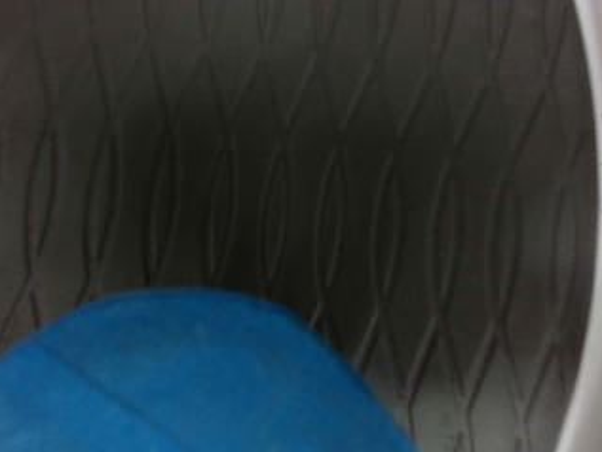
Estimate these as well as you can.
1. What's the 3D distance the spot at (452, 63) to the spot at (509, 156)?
About 19 millimetres.
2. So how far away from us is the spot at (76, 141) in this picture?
About 100 millimetres.
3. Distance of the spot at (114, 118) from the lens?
About 101 millimetres.
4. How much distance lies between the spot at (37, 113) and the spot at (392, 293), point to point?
About 68 millimetres.
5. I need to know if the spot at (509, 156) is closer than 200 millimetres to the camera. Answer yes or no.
Yes.
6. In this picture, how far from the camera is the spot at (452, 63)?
About 103 millimetres.
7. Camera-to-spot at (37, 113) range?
About 100 millimetres.
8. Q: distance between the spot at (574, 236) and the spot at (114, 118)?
About 82 millimetres.
